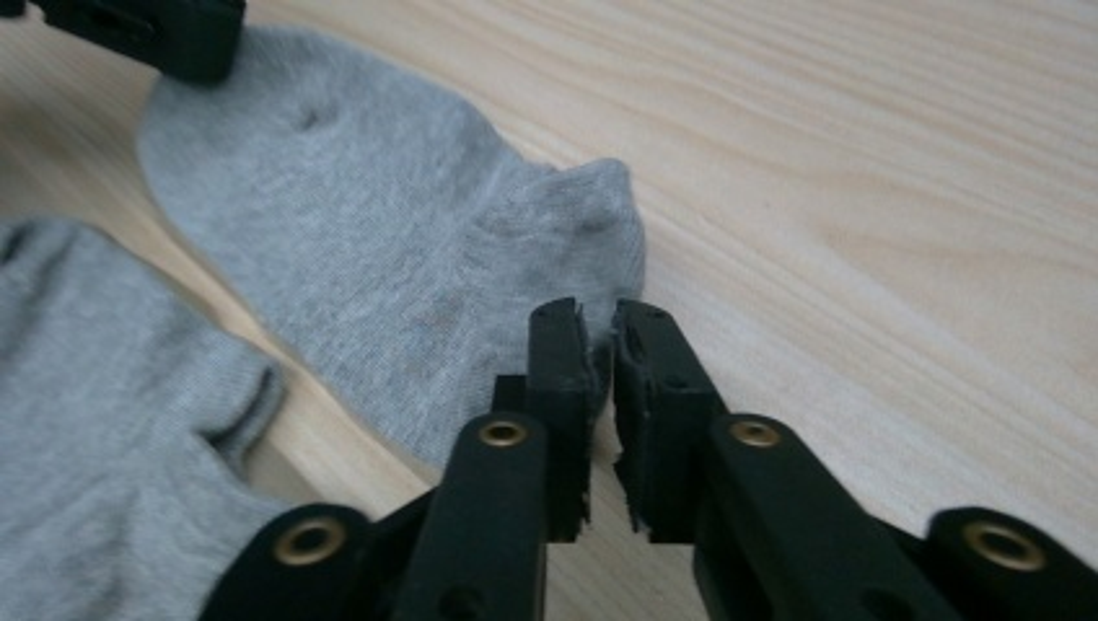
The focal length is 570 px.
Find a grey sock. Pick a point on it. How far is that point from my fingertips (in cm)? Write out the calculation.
Where the fingertips would meet: pixel (592, 342), depth ≈ 11.2 cm
Grey sock: pixel (394, 239), depth ≈ 13.9 cm
Ahead = object depth - fingertip depth = 13.9 - 11.2 = 2.7 cm
Right of the fingertips ≈ -4.7 cm
Down from the fingertips ≈ -2.4 cm
Distance = sqrt(ahead^2 + right^2 + down^2) = sqrt(2.7^2 + (-4.7)^2 + (-2.4)^2) = 5.9 cm
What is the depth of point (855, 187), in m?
0.148
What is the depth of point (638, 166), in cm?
15.7
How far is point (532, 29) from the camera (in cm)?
19.0
